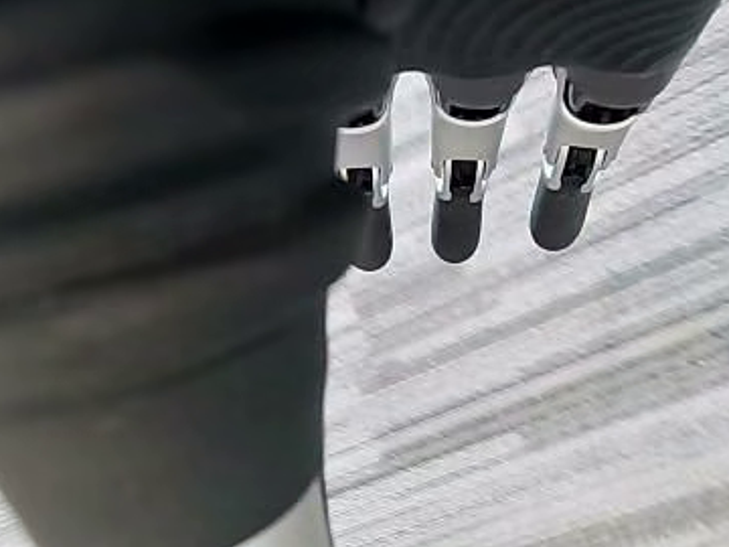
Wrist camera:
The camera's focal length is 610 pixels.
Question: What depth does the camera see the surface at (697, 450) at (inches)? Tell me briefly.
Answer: From where the picture was taken, the surface at (697, 450) is about 18.7 in away.

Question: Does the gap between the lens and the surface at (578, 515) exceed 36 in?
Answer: no

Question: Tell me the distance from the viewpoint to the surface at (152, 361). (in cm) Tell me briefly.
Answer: The surface at (152, 361) appears at a camera distance of 5.7 cm.

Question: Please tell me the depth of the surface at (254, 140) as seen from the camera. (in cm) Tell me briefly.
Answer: The surface at (254, 140) is at a depth of 5.5 cm.

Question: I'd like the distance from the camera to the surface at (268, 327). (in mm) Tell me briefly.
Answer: Looking through the camera, the surface at (268, 327) is about 63 mm away.

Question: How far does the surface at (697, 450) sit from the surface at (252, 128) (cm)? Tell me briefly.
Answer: The distance from the surface at (252, 128) to the surface at (697, 450) is 53.0 cm.

